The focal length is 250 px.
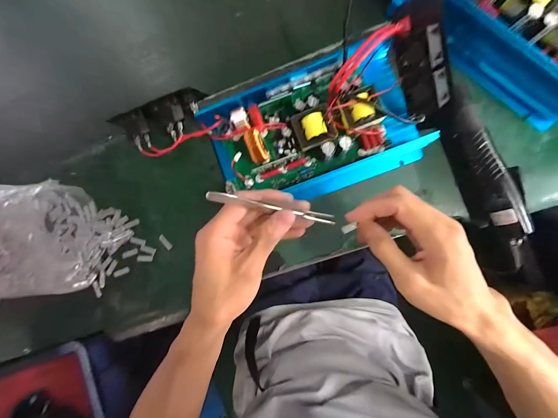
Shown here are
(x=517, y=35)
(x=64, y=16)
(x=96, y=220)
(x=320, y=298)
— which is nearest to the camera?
(x=517, y=35)

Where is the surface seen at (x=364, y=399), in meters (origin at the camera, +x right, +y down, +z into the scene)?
(0.106, 0.236, 0.305)

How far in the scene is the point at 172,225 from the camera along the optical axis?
15.39 inches

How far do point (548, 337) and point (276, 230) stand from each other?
1060mm

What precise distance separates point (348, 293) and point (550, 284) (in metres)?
0.82

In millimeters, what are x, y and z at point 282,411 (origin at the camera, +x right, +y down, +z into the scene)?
(5, 238, 290)

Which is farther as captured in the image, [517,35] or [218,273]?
[517,35]

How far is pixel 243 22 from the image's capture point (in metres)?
0.96

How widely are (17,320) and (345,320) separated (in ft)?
1.82

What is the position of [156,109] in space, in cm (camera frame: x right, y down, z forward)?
(-16.6, -13.5, 33.4)

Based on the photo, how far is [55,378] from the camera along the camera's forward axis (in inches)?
21.90

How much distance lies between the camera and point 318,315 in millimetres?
414

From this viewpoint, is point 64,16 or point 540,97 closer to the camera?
point 540,97

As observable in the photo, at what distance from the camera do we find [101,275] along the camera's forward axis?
38.4 cm

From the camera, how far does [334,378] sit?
1.066 feet

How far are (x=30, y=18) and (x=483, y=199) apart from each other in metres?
1.72

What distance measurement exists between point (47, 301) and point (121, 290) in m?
0.20

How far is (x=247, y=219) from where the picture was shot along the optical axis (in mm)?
231

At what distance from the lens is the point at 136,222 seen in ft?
1.26

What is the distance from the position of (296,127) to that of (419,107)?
164 mm

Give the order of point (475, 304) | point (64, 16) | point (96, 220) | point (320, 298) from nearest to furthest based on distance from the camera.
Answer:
point (475, 304) < point (96, 220) < point (320, 298) < point (64, 16)

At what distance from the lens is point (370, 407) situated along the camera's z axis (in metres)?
0.29

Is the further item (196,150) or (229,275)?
(196,150)
